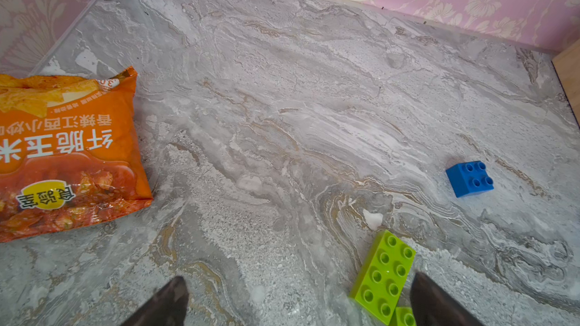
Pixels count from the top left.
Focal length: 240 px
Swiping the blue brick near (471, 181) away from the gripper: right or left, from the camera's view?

Right

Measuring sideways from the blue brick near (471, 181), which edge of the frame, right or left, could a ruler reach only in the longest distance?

Left

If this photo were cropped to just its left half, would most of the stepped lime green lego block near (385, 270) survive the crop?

No

